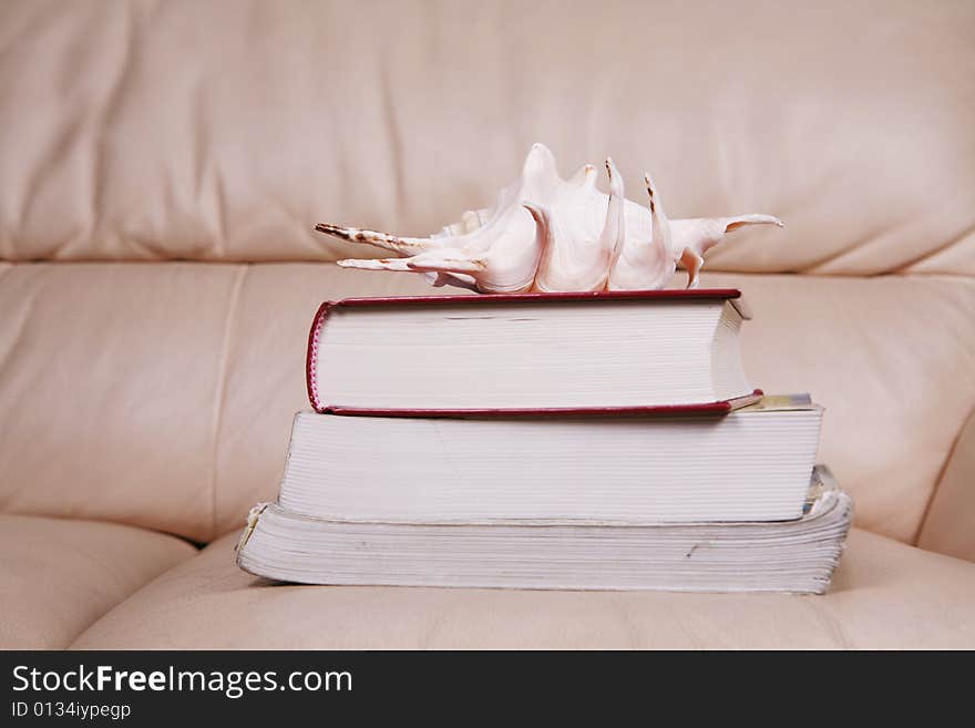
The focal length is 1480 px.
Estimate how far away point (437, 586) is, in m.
0.516
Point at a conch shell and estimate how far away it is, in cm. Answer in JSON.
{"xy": [554, 237], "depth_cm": 52.3}
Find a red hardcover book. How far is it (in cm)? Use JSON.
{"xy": [529, 355], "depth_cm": 51.1}
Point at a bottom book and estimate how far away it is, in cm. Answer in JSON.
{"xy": [556, 550], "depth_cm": 50.8}
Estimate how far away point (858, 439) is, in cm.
74.5
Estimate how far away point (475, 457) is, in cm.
50.9
